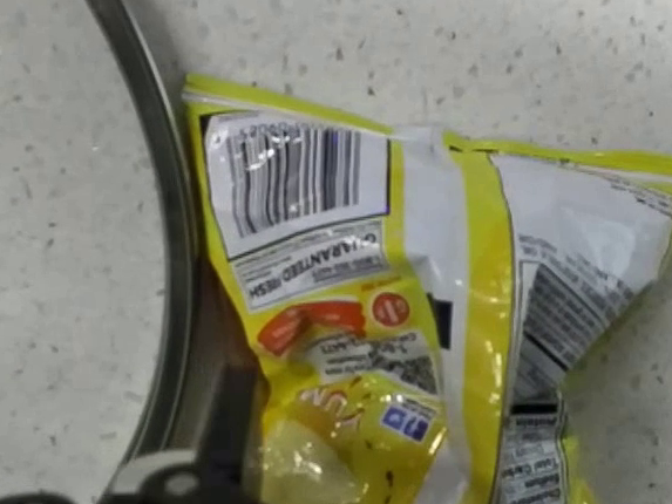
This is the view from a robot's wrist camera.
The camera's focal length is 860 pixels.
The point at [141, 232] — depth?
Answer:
Roughly 22 centimeters from the viewpoint.
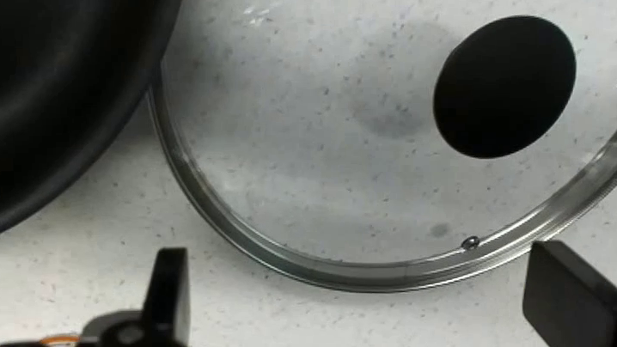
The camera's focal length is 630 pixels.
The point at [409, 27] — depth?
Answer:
Roughly 31 centimeters from the viewpoint.
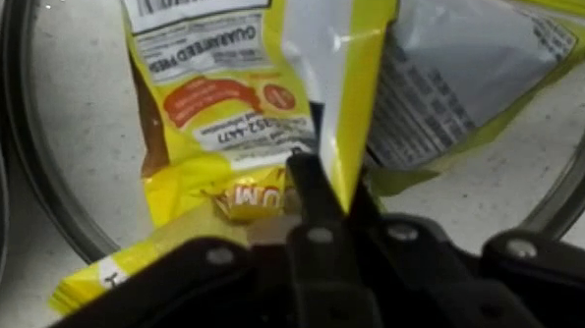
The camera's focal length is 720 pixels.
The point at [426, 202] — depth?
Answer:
Roughly 36 centimeters from the viewpoint.
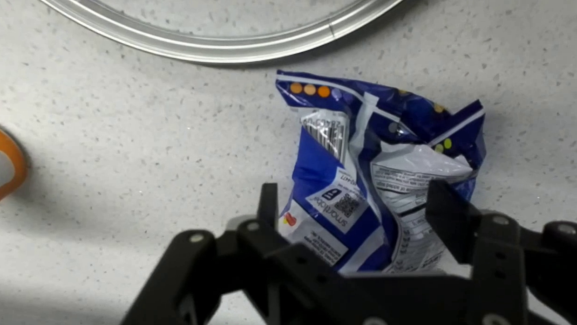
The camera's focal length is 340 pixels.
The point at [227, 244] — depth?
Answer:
Roughly 12 centimeters from the viewpoint.
